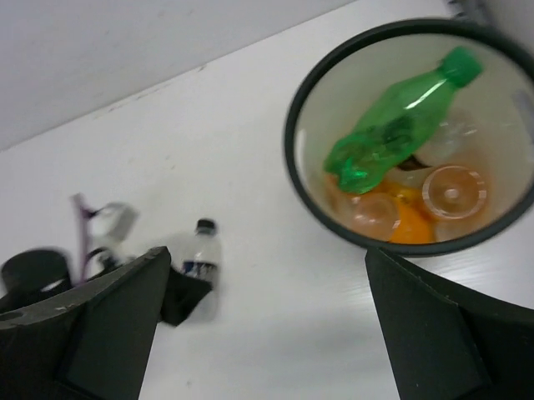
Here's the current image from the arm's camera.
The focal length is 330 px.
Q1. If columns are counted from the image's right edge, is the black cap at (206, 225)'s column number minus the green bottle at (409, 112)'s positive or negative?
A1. Positive

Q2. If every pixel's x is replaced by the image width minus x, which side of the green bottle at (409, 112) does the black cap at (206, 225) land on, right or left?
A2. Right

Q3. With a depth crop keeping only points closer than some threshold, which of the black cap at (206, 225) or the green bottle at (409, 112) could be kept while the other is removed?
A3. The green bottle

